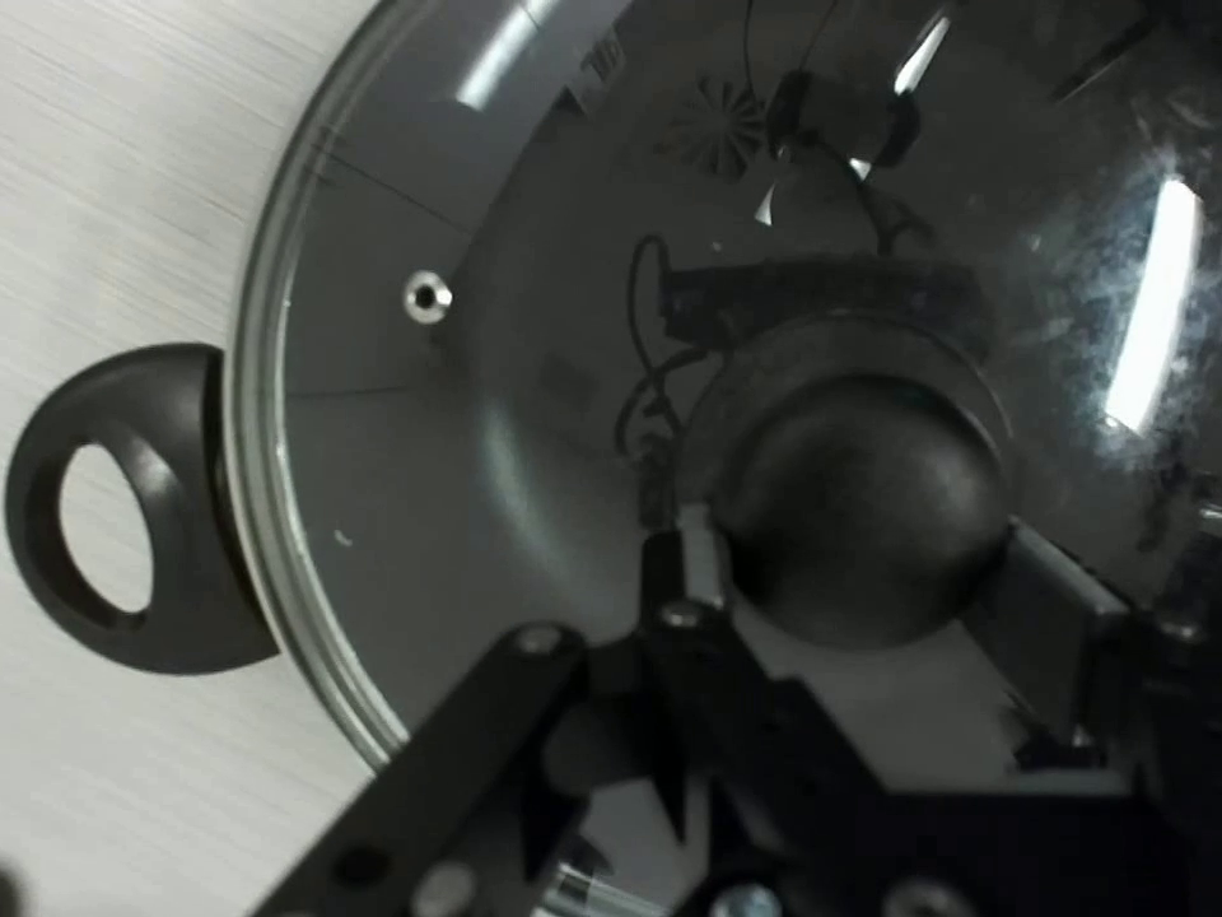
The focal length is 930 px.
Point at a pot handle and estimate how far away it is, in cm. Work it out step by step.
Pixel: (181, 511)
Opposite edges: (99, 361), (158, 673)
Apparent size = √((158 - 99)² + (673 - 361)²) = 318 px
Actual size ≈ 8.3 cm
Distance = focal length × actual size / apparent size = 930 × 8.3 / 318 = 24.3 cm
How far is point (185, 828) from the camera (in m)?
0.38
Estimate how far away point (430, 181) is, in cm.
20.8
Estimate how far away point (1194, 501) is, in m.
0.21
